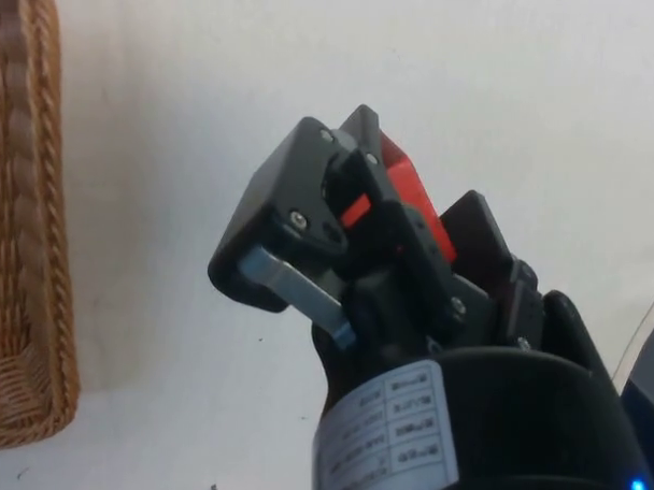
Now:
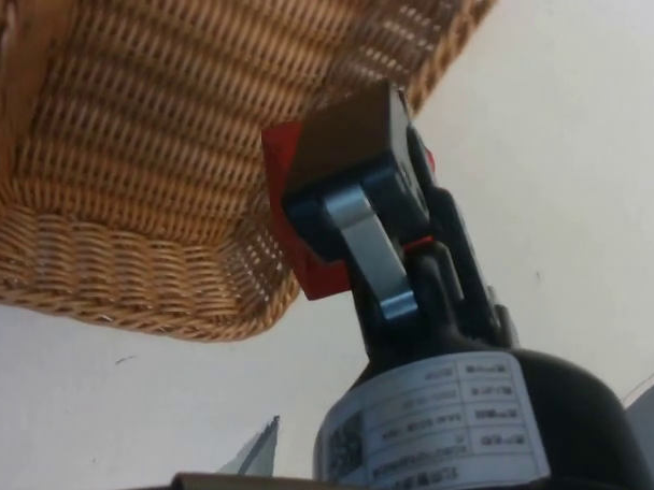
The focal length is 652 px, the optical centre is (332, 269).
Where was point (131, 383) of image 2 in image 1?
out of view
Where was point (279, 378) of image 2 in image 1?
[189, 450]
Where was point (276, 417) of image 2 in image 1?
[214, 487]
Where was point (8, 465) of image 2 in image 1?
out of view
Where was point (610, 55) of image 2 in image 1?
[311, 50]
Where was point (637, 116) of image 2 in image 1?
[390, 92]
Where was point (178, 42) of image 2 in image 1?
out of view
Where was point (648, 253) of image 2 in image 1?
[517, 212]
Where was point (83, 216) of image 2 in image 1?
out of view
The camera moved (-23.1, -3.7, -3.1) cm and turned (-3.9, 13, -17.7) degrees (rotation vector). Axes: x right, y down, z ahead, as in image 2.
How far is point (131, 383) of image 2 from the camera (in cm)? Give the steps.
In image 1: out of view, so can't triangulate
Estimated depth ≈ 49.9 cm
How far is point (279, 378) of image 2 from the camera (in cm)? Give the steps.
In image 1: (189, 450)
Lens distortion: small
Corrected for the turn = (189, 450) rotated by (3.9, -13, 17.7) degrees = (-18, 338)
Shift in x = -18 − 279 = -297 px
Pixels from centre = -18 − 332 = -350 px
Depth = (focal length × move right − pixels from centre × move ahead) ÷ shift = (652 × (-23.1) − (-350) × (-3.1)) ÷ (-297) = (-15061.2 − 1085) ÷ (-297) = -16146.2 ÷ (-297) = 54.4 cm
